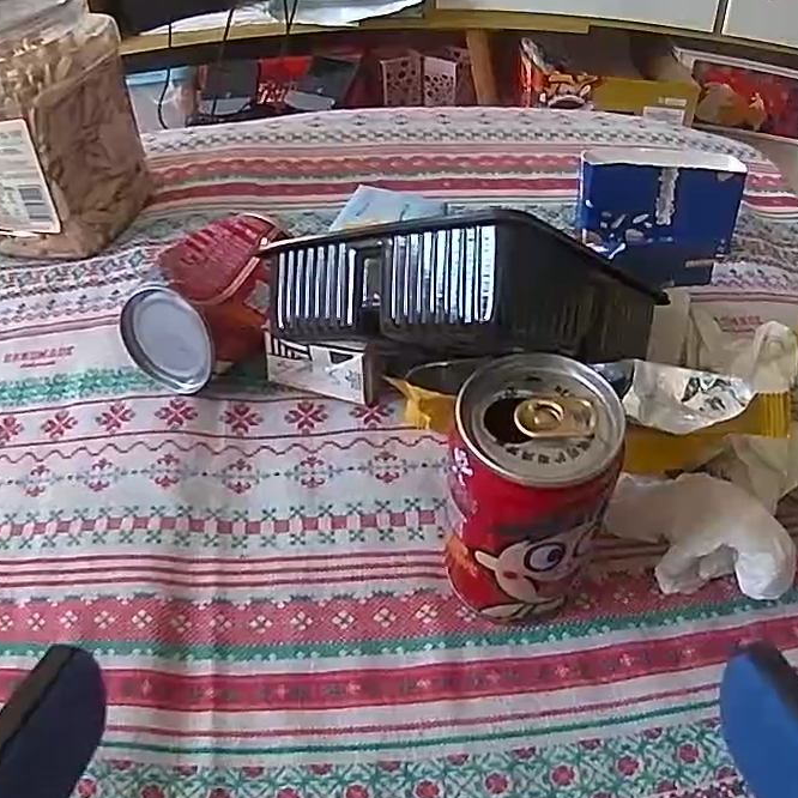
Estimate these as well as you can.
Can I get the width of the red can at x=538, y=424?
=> About 4.6 cm
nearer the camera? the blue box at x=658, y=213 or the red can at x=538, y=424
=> The red can
